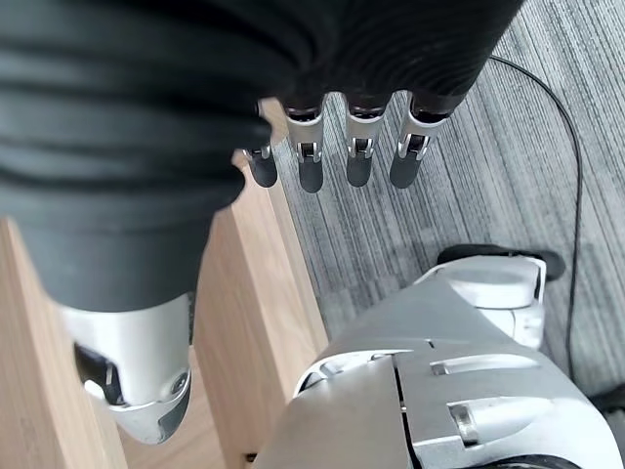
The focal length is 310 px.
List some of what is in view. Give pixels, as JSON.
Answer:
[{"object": "cabinet door", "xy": [264, 321]}]

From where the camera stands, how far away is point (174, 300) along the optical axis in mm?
70

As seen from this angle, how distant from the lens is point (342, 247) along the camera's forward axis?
0.66 meters

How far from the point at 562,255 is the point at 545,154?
16.4 cm

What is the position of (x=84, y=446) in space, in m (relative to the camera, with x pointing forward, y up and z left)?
(0.337, -0.217, 0.236)

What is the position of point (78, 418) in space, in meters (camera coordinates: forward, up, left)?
(0.336, -0.186, 0.241)

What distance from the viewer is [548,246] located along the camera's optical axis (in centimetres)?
49.6

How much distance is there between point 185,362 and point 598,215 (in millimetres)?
627

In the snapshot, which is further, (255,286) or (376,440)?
(255,286)

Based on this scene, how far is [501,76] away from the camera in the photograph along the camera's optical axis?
508mm

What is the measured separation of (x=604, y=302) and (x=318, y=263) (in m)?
0.49

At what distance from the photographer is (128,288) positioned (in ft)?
0.20

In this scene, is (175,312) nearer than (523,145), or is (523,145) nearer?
(175,312)

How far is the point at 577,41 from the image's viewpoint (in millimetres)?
458

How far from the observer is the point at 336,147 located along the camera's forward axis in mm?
652

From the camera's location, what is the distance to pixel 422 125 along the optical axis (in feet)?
0.45

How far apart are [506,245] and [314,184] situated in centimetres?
47.1

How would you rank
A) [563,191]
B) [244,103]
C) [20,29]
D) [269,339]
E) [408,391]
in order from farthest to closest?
[269,339]
[563,191]
[408,391]
[244,103]
[20,29]
